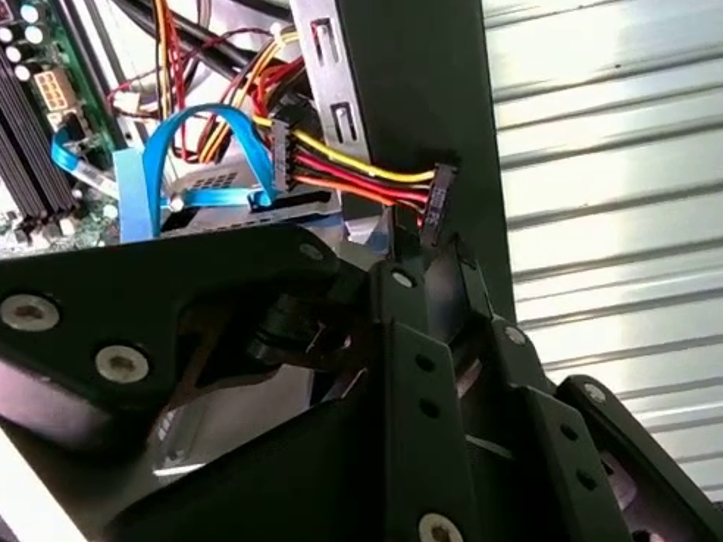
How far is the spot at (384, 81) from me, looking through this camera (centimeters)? The depth is 16.2 cm.
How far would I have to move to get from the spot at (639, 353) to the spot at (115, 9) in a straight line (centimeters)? My estimate is 40.0 cm.
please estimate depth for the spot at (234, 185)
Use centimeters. The camera is 28.4 cm from the spot at (234, 185).
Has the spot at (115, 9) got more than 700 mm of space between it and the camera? no
